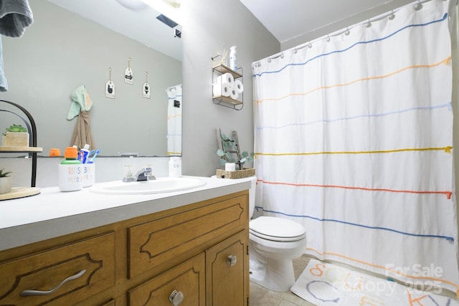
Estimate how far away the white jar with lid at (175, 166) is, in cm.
120.7
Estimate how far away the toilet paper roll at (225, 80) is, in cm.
156.2
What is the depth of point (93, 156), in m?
0.877
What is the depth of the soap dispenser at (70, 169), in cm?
74.8
